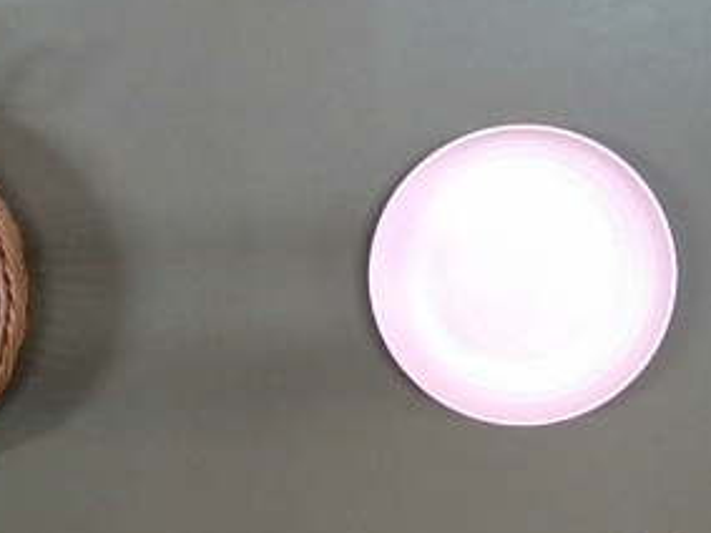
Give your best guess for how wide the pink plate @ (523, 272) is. 19.7 centimeters or so.
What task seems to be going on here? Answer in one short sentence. It may be a tabletop pick-and-place task, but no action is visible in this frame.
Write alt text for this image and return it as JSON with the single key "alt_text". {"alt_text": "Top-down view of an empty pale pink plate on a grey surface, with part of a brown woven-looking object at the left edge"}
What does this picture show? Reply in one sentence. A round pale pink plate with a bright white glare lies on a plain grey surface, with the edge of a brown, woven-looking object at the left.
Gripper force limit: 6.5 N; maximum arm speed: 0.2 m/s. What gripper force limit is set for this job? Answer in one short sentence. The gripper force limit is 6.5 N.
